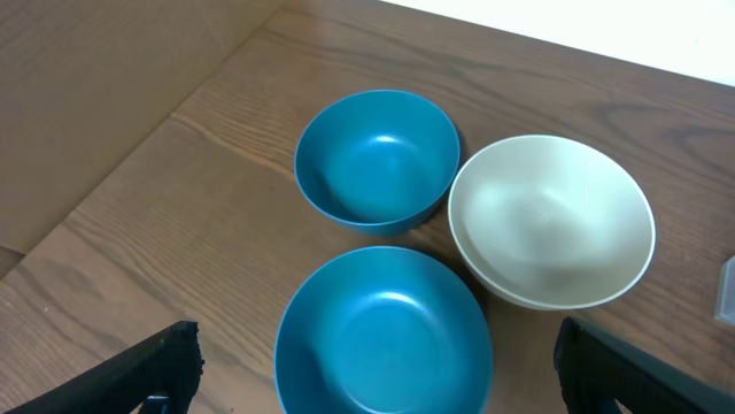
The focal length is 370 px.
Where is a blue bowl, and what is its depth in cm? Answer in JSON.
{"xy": [384, 351], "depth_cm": 33.9}
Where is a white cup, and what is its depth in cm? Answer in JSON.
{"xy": [552, 224], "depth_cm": 38.3}
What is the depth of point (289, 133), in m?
0.491
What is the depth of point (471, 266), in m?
0.308
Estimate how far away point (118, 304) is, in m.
0.401
